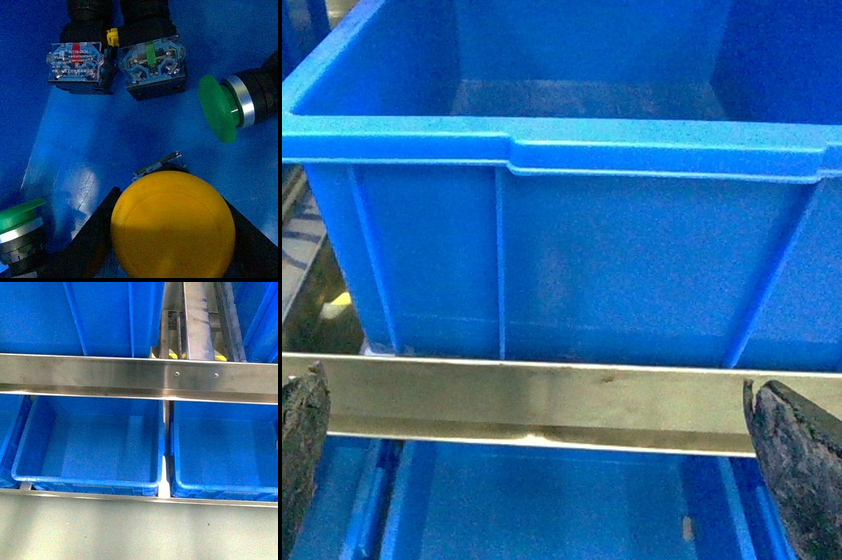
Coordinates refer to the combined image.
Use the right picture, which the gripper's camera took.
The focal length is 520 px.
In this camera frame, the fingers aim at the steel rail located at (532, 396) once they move down.
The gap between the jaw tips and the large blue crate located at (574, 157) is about 12.5 centimetres.
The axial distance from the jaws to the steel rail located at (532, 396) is 14.5 centimetres.
